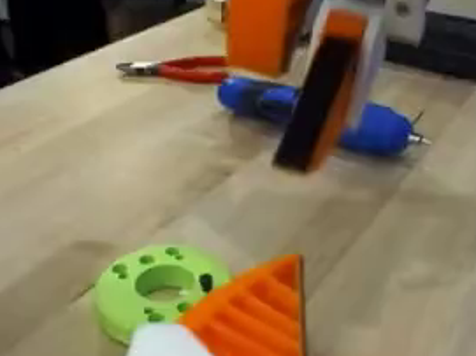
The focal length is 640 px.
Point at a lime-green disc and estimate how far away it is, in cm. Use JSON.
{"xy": [155, 283], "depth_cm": 42.9}
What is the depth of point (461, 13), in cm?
79.0
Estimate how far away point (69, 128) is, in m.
0.631
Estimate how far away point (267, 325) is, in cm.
16.4
